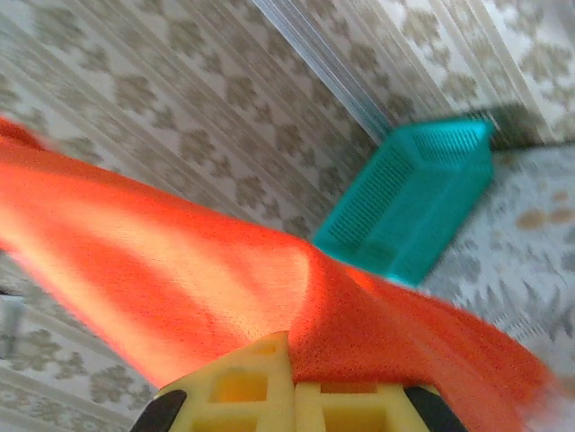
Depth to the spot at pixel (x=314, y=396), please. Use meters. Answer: Its depth is about 0.061 m.
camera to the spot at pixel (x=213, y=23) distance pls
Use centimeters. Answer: Close to 64.8 cm.
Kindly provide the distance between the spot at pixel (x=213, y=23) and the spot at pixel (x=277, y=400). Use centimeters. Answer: 71.9 cm or so.
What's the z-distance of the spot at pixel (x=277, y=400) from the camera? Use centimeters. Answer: 6.0 cm, roughly.
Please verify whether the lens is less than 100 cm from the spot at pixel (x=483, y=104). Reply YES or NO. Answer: YES.
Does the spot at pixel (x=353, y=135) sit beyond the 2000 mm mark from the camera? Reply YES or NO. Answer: NO.
